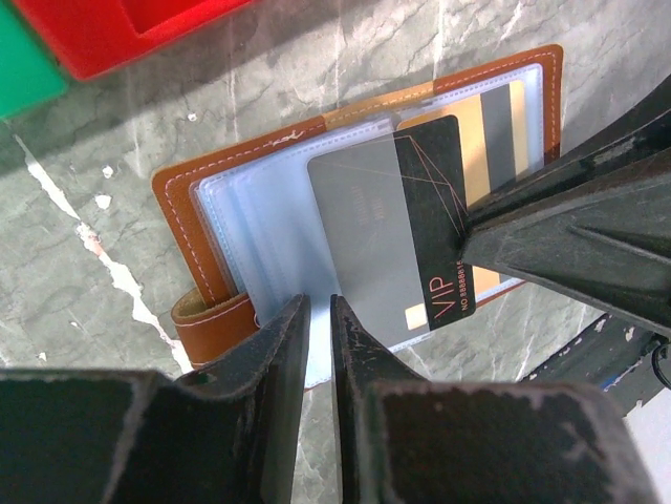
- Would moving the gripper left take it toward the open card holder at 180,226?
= yes
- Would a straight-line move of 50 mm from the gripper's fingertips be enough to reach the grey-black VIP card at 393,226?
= yes
